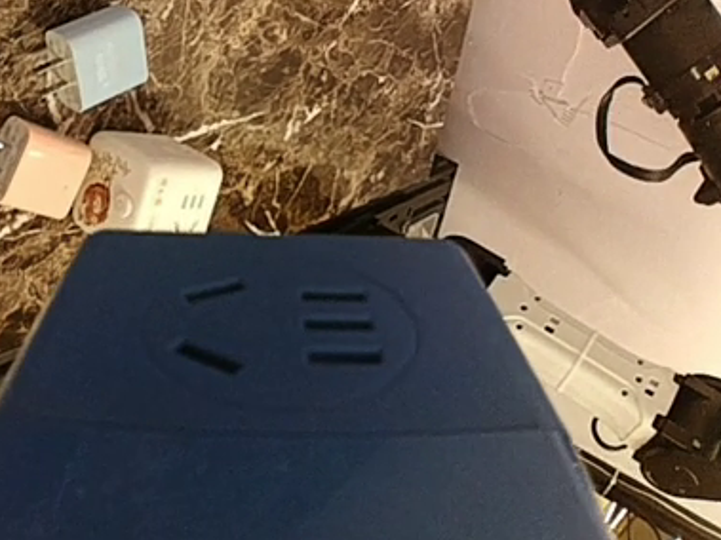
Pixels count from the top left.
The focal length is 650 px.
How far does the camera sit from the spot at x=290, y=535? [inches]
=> 1.9 inches
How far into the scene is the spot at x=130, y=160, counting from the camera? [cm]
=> 31.3 centimeters
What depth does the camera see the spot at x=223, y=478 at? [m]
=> 0.052 meters
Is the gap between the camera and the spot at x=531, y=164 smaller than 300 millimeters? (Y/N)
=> N
